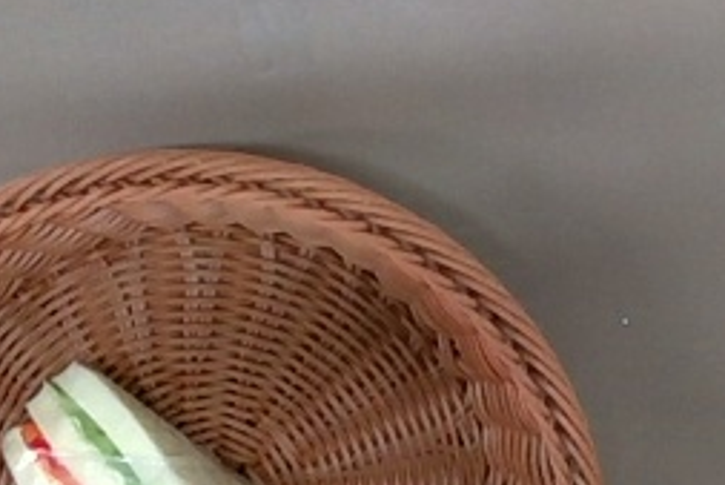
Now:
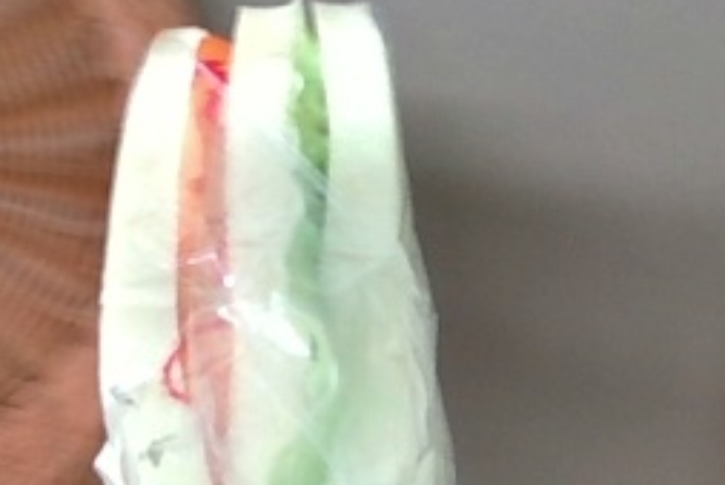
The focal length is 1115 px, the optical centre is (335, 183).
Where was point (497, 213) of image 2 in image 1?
out of view
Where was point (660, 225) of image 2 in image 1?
out of view
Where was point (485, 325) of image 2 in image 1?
out of view
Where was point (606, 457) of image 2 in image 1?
out of view
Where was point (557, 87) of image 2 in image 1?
out of view
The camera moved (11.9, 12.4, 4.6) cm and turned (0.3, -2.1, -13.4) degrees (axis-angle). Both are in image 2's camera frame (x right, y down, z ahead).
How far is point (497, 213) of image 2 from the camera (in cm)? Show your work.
Same point in image 1: out of view, so can't triangulate
Depth ≈ 39.6 cm
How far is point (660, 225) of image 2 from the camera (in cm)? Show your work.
Same point in image 1: out of view, so can't triangulate
Depth ≈ 39.1 cm
